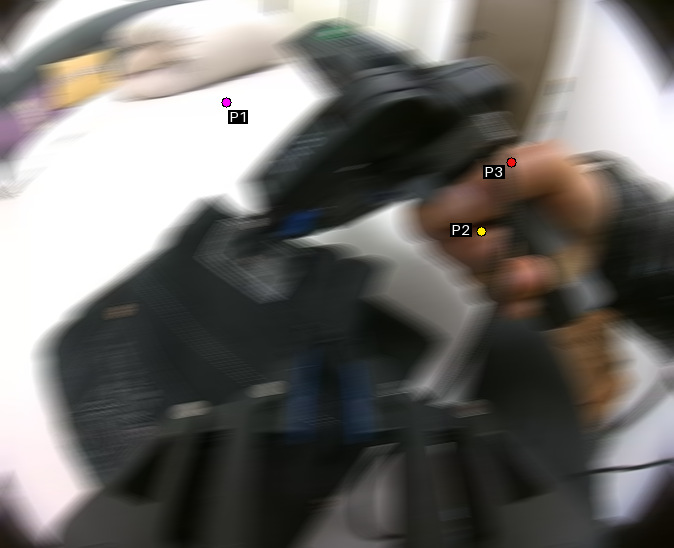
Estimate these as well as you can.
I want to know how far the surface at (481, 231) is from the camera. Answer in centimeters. 9.8 centimeters.
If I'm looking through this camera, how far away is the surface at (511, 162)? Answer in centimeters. 8.2 centimeters.
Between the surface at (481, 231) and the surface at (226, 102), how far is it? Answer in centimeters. 69.6 centimeters.
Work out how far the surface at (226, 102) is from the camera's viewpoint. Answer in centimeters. 53.1 centimeters.
